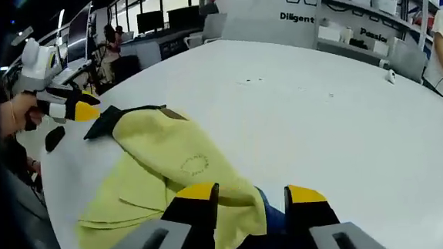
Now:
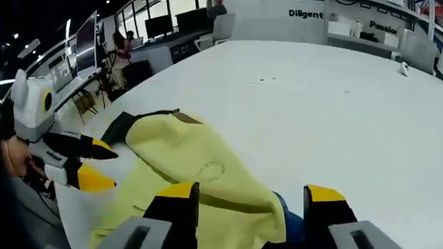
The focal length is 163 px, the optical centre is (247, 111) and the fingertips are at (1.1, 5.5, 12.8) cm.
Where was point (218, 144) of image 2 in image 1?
[203, 140]
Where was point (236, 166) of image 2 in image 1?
[220, 161]
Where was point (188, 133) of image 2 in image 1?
[173, 128]
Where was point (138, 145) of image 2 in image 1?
[123, 138]
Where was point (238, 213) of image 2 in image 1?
[220, 206]
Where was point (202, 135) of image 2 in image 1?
[187, 130]
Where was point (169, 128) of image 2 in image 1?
[155, 123]
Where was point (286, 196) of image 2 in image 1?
[266, 192]
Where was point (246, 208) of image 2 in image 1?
[228, 201]
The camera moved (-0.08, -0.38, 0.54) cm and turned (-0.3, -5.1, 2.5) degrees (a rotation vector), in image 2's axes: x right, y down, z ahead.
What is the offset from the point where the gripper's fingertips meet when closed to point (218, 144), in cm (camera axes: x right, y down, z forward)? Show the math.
Match in image 1: (203, 140)
Lens distortion: small
Without the rotation = (203, 140) rotated by (0.3, 5.1, -2.5) degrees = (220, 140)
Shift in y = 140 − 144 = -4 px, too small to triangulate
Depth ≈ 20.5 cm
Right of the camera ≈ -3.7 cm
Down from the camera ≈ 4.3 cm
From the fingertips = (right, down, depth) − fingertips = (-3.7, 4.3, 20.5) − (1.1, 5.5, 12.8) = (-4.8, -1.2, 7.7) cm
Between the fingers? no
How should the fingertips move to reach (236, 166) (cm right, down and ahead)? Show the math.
Match in image 1: (220, 161)
Lens distortion: small
Without the rotation = (220, 161) rotated by (0.3, 5.1, -2.5) degrees = (237, 160)
Shift in y = 160 − 166 = -6 px, too small to triangulate
Depth ≈ 16.7 cm
Right of the camera ≈ -1.3 cm
Down from the camera ≈ 5.9 cm
From the fingertips = (right, down, depth) − fingertips = (-1.3, 5.9, 16.7) − (1.1, 5.5, 12.8) = (-2.4, 0.4, 3.9) cm
Between the fingers? no
